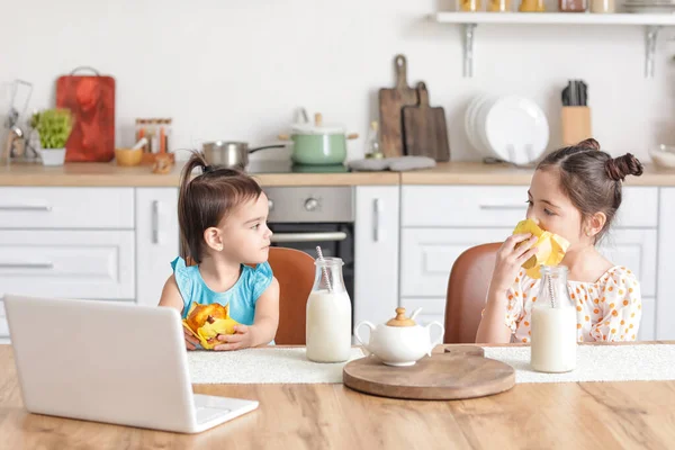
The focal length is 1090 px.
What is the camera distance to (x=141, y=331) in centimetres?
142

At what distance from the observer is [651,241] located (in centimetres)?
375

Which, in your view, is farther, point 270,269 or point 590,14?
point 590,14

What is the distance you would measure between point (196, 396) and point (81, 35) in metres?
2.89

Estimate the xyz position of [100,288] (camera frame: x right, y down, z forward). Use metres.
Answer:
(-0.80, 0.22, 3.70)

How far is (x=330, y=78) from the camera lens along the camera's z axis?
13.9 feet

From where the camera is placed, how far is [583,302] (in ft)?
7.15

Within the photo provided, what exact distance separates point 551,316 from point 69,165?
2651mm

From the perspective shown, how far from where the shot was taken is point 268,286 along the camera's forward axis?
2203 mm

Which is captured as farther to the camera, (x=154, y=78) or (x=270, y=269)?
(x=154, y=78)

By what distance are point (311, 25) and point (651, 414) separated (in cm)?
292

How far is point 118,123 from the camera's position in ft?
13.9

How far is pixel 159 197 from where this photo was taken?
3.65 m

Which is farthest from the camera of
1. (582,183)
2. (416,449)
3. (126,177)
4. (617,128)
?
(617,128)

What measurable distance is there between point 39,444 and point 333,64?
9.82 feet

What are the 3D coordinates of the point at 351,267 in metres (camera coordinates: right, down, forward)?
(0.05, 0.14, 3.75)

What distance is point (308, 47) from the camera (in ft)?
13.9

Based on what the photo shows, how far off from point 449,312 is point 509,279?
11.3 inches

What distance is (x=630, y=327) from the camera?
6.99 feet

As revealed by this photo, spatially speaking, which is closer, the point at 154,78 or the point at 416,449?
the point at 416,449

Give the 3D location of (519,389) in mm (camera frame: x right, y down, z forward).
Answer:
(273, 248, 1646)

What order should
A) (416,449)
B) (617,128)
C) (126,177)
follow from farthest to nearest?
(617,128)
(126,177)
(416,449)

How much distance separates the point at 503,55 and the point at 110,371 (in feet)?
10.1
